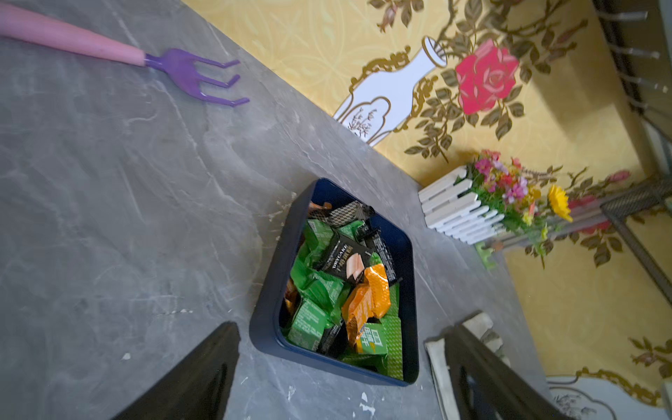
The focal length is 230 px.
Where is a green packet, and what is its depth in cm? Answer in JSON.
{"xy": [309, 322], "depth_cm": 23.3}
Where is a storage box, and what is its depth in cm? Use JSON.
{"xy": [267, 337], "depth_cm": 20.1}
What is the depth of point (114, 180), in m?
0.215
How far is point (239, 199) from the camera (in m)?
0.283
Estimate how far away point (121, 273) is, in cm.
19.1
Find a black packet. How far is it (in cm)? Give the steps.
Position in the image: (344, 248)
Edge pixels: (336, 276), (354, 241)
Span in the image = √((354 − 336)² + (276 − 241)²) = 39 px
Physical span ≈ 4.2 cm
Distance = focal length × physical span / span in the image = 230 × 4.2 / 39 = 24.8 cm
